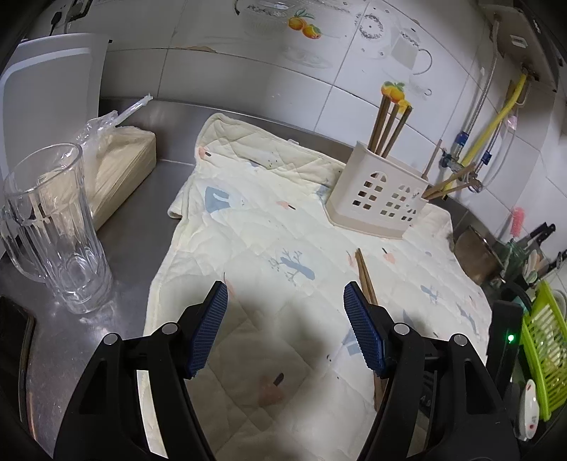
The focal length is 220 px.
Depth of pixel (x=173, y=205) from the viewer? 246 mm
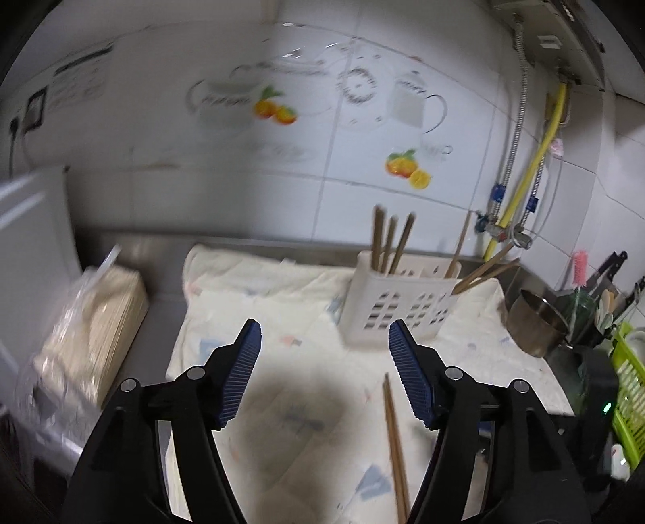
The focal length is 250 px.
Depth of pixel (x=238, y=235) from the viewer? 393 mm
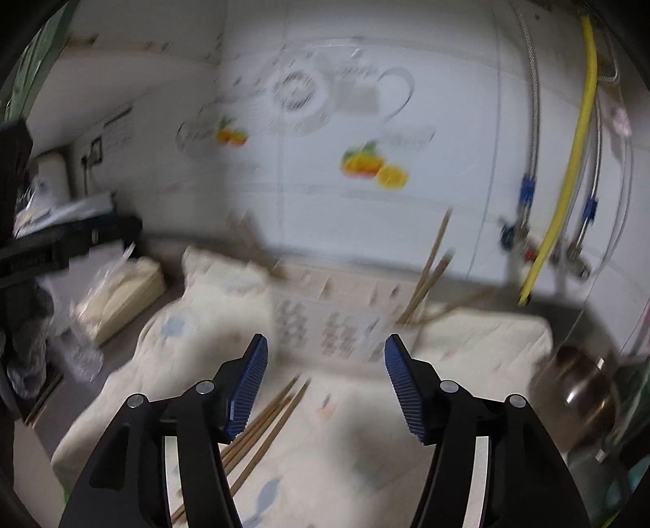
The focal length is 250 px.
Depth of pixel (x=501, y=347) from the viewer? 351 mm
